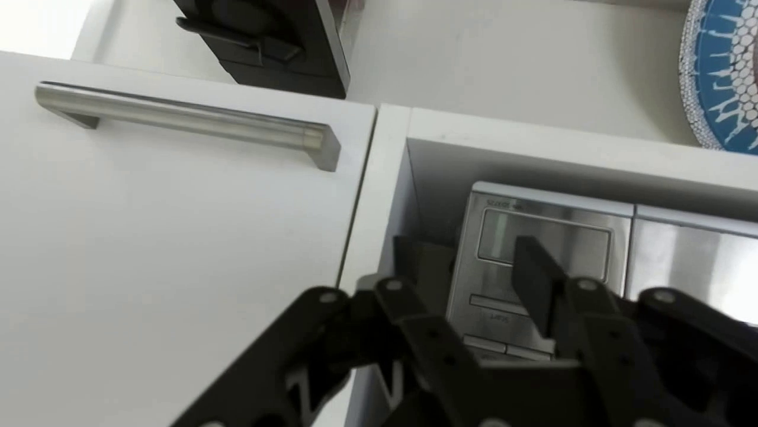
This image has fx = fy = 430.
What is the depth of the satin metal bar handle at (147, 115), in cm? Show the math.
Real span ≈ 17.0 cm
Endpoints: (35, 96), (340, 150)
Span in the image = sqrt((340 - 35)^2 + (150 - 96)^2) = 310 px
Depth = focal length * real span / span in the image = 430 * 17.0 / 310 = 23.6 cm
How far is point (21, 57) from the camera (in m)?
0.28
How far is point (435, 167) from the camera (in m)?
0.28
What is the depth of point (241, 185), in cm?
25.4
